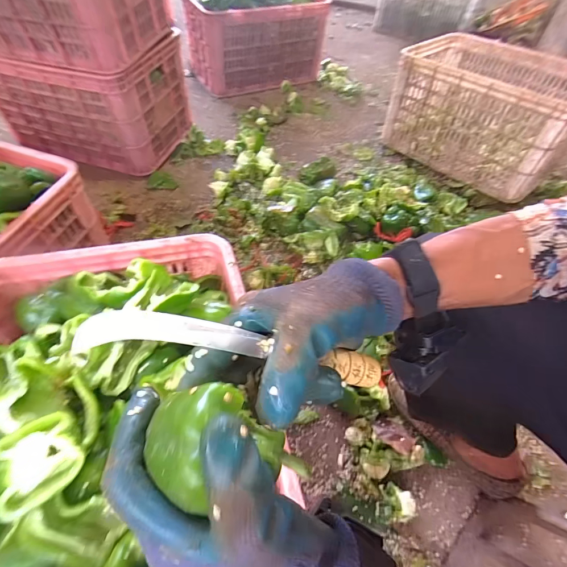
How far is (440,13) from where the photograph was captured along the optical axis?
1.643 metres

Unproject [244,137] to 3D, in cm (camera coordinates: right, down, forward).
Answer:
(-13.8, -50.7, 111.7)

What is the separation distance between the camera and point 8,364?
1.216 feet

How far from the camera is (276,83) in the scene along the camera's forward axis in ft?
4.491

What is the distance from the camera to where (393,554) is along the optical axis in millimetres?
533

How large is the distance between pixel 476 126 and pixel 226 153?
2.529ft

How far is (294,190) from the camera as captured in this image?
38.79 inches

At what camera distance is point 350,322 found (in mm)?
214

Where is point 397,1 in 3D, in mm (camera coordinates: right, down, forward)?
(615, -1527, 1753)

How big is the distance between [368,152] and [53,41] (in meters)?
0.954

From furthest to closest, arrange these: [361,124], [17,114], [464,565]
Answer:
[361,124]
[17,114]
[464,565]

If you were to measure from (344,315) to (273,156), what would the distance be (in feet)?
3.246

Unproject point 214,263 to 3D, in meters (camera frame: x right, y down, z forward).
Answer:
(-0.116, -0.036, 0.543)

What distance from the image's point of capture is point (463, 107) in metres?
0.957

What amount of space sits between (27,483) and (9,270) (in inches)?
11.89

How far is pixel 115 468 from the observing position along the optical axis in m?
0.175

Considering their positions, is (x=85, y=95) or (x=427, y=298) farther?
(x=85, y=95)

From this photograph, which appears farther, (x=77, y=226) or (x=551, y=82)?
(x=551, y=82)

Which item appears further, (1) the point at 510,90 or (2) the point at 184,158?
(2) the point at 184,158

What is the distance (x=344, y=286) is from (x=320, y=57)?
1581 mm

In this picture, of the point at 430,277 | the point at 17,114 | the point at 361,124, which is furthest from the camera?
the point at 361,124

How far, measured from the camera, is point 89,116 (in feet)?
2.880

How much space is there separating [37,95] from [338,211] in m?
0.871
